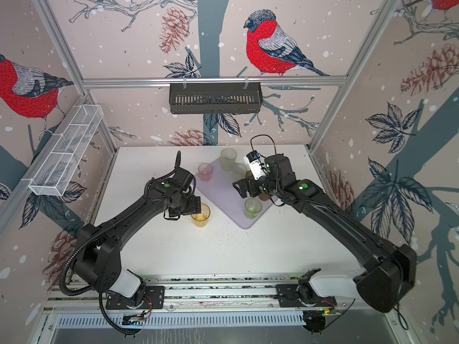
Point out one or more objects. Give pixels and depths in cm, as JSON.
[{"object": "bright green glass", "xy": [253, 207], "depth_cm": 95.8}, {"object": "pale green tall glass", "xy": [227, 154], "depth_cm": 105.8}, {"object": "rose pink glass", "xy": [204, 169], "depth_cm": 107.5}]
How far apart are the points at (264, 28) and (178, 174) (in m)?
0.659
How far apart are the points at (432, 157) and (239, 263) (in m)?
0.696
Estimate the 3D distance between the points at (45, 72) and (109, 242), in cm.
70.7
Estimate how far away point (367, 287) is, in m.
0.432
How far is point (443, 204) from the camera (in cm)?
56.9
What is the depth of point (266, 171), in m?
0.619
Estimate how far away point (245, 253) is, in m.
0.850
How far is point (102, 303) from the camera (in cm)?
71.1
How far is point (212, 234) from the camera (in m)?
0.898
